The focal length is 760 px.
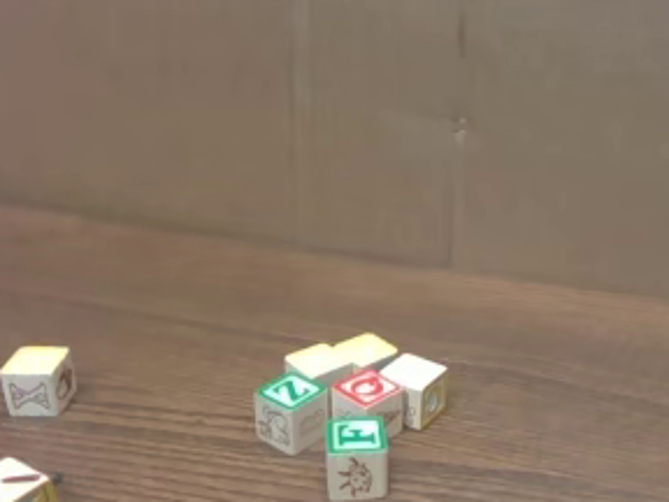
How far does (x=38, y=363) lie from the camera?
461mm

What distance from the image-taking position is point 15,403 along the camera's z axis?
461mm

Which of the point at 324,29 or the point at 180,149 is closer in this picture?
the point at 324,29

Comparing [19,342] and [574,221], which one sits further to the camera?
[574,221]

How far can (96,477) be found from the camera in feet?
1.338

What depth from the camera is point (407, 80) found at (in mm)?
614

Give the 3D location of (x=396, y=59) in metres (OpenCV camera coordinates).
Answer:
(0.051, -0.154, 0.612)

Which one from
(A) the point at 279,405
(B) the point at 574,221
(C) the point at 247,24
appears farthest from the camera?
(C) the point at 247,24

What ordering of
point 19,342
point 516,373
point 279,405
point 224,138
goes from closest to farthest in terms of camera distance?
point 279,405 → point 516,373 → point 19,342 → point 224,138

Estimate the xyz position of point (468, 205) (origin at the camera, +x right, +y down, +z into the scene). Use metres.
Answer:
(0.113, -0.038, 0.628)

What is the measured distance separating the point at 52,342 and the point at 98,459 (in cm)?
15.0

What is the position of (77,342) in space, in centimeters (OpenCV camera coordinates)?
(-17.7, 6.5, 54.7)

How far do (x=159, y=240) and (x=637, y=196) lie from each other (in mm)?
431

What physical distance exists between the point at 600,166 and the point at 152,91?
0.408 m

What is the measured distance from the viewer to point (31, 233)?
0.754 m

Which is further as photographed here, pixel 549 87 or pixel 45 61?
pixel 45 61

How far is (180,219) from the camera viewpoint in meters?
0.758

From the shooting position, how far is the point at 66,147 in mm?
786

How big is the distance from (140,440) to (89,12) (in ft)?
1.451

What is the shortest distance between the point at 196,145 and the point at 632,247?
401 mm

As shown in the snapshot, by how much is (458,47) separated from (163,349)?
1.037ft

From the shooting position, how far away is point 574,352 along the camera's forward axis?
1.691ft

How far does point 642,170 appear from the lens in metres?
0.559
